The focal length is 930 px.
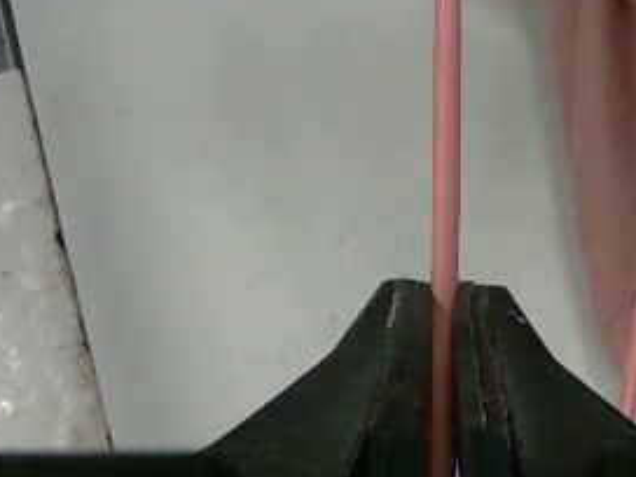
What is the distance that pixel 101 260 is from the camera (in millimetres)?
438

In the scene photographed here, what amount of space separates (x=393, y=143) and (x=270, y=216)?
64 millimetres

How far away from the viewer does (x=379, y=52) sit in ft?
1.410

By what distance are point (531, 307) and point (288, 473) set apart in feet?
1.037

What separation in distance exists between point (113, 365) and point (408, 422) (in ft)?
1.135

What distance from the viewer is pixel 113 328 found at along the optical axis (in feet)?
1.397

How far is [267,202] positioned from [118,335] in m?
0.087

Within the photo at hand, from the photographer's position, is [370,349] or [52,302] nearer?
[370,349]

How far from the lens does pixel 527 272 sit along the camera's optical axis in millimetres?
380

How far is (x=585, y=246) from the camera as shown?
0.358m

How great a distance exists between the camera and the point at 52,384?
1.394ft

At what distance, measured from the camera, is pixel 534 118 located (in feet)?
1.304

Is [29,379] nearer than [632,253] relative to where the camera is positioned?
No

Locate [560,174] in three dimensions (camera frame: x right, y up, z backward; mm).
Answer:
(104, 28, -386)

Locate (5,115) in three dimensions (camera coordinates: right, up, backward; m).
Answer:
(-0.152, 0.061, -0.474)

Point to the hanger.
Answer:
(447, 38)

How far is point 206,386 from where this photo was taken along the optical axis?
0.406 meters
